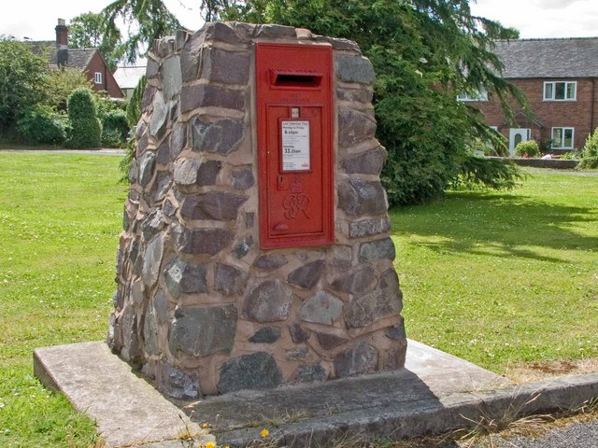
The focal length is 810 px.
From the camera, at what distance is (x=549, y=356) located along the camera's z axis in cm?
581

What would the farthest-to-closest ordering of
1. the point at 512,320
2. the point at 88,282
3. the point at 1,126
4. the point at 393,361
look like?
the point at 1,126, the point at 88,282, the point at 512,320, the point at 393,361

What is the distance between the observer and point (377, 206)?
4840mm

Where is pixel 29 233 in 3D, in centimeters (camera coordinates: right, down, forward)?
(-400, 15, 1195)

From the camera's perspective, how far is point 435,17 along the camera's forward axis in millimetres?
19469

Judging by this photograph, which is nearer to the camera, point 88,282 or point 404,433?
point 404,433

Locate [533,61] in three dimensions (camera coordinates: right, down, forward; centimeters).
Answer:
(1319, -919, 4538)

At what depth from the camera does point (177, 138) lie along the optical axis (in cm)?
450

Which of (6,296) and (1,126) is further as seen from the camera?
(1,126)

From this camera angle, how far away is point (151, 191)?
15.9 ft

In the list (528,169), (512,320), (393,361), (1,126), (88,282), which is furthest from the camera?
(1,126)

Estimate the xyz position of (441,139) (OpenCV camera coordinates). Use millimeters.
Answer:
(3122, -1852, 17641)

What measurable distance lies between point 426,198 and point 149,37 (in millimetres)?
6970

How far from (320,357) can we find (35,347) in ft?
8.23

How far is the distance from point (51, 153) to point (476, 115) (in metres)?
19.0

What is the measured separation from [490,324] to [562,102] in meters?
40.1

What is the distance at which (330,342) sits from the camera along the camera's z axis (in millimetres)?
4746

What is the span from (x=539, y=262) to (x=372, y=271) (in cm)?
607

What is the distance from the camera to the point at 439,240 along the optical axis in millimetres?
12367

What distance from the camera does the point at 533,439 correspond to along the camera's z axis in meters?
4.38

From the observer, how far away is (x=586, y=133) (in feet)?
143

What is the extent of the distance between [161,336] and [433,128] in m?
13.3

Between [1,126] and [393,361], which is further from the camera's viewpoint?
[1,126]
